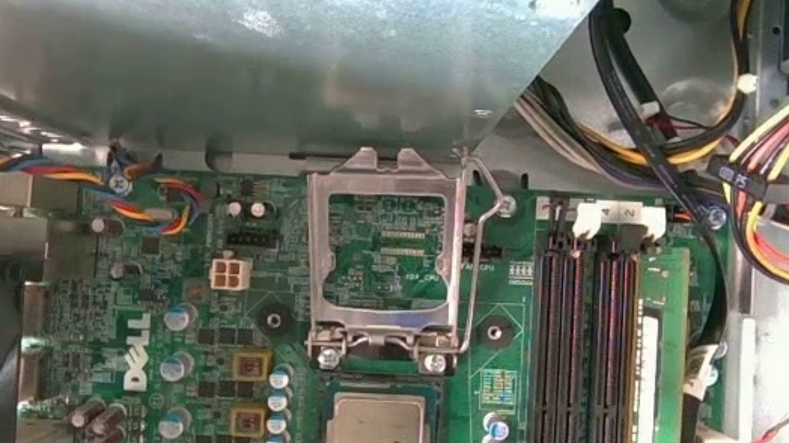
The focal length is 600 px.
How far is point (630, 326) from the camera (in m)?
0.198
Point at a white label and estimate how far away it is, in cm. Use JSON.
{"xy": [136, 377], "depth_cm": 20.5}
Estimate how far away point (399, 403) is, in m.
0.198
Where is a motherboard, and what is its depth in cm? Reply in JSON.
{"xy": [188, 389], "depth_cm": 20.4}
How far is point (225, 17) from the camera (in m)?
0.089
